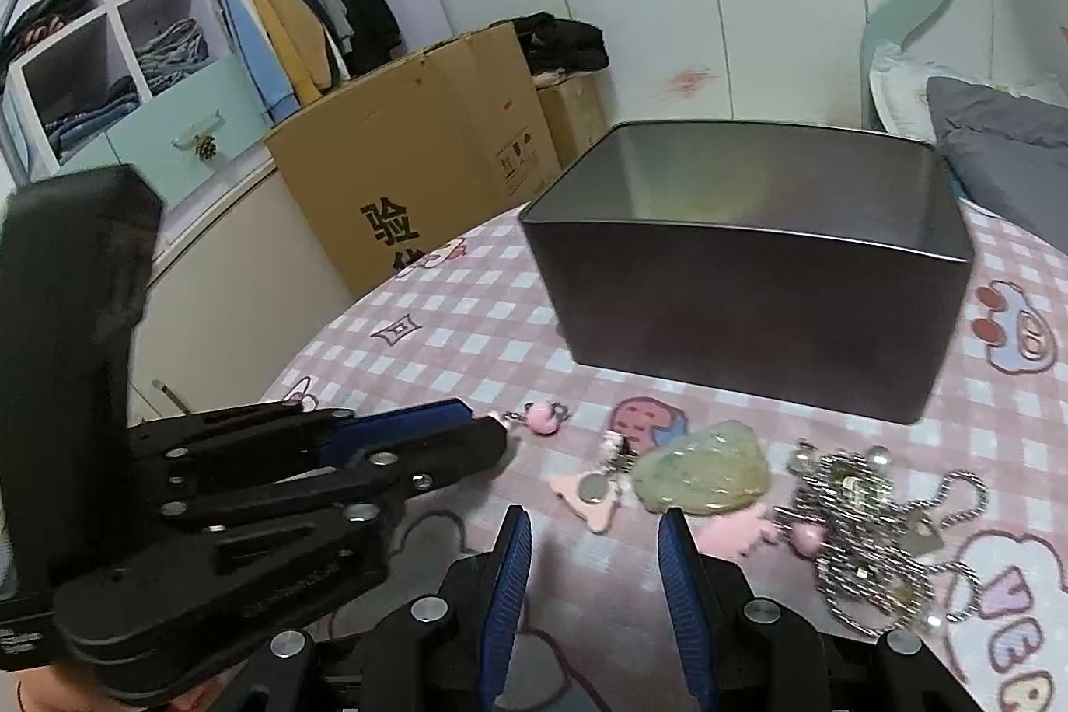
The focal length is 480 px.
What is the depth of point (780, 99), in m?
1.048
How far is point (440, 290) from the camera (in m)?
0.259
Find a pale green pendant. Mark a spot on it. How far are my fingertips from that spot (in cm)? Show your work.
Where the fingertips would meet: at (595, 533), depth ≈ 12.9 cm
Pale green pendant: at (707, 472), depth ≈ 14.5 cm
Ahead = object depth − fingertip depth = 14.5 − 12.9 = 1.6 cm
Right of the fingertips ≈ 3.5 cm
Down from the fingertips ≈ -1.5 cm
Distance = √(ahead² + right² + down²) = √(1.6² + 3.5² + (-1.5)²) = 4.1 cm
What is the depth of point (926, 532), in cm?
11.4
